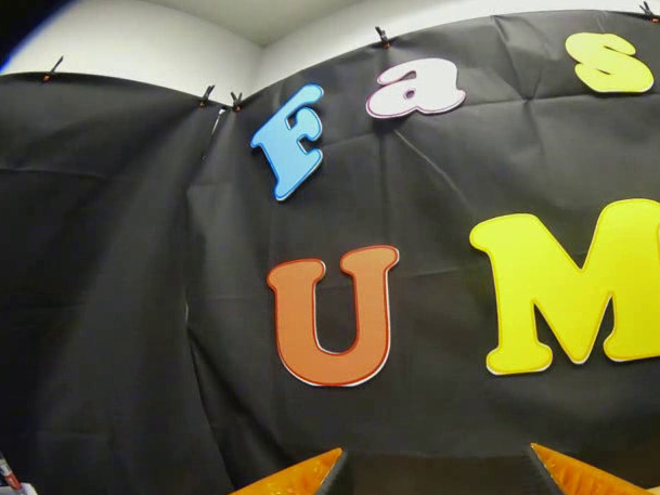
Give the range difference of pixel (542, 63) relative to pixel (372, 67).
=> -26.5 cm
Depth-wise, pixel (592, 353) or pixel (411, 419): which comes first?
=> Pixel (592, 353)
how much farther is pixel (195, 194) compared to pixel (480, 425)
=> 50.9 cm
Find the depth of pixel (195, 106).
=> 106.4 cm
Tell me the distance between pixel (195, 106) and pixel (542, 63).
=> 104.5 cm
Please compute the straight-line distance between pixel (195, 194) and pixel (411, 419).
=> 85.7 cm
